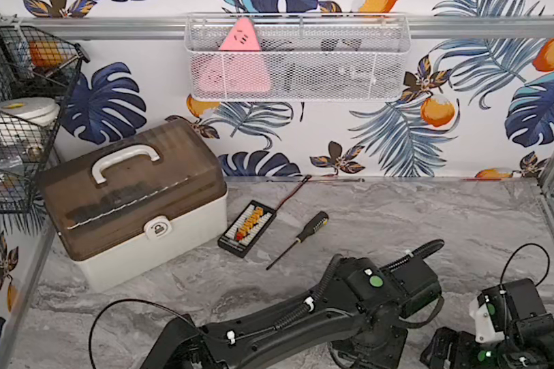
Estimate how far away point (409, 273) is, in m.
0.66
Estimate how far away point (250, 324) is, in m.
0.53
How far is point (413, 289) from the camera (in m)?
0.64
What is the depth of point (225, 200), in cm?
102.9
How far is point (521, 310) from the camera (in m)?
0.63
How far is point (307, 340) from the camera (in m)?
0.54
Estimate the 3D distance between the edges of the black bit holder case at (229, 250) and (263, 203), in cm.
13.7
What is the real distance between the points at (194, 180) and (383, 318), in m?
0.52
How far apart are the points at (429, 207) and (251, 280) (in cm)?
45.5
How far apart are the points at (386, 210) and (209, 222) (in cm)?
42.9
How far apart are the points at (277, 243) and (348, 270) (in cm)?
52.6
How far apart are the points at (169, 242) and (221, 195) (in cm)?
13.9
